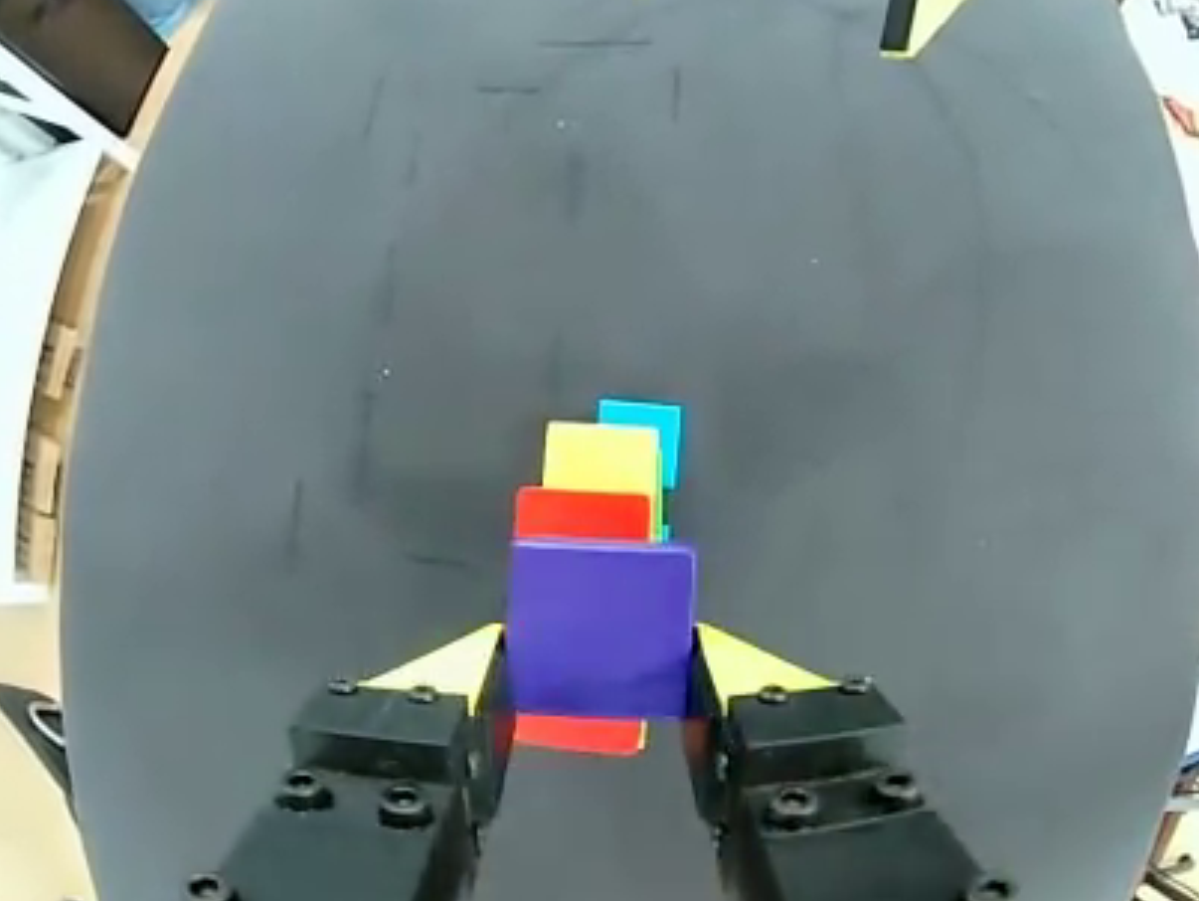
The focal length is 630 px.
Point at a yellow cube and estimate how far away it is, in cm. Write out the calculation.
Position in the image: (589, 454)
Opposite edges: (545, 471), (661, 481)
Apparent size = √((661 − 545)² + (481 − 471)²) = 116 px
Physical size ≈ 3.2 cm
Depth = focal length × physical size / apparent size = 630 × 3.2 / 116 = 17.4 cm
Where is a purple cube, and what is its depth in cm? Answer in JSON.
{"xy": [598, 607], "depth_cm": 9.1}
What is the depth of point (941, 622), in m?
0.23
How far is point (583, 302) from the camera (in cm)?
27.4
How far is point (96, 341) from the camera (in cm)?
29.9
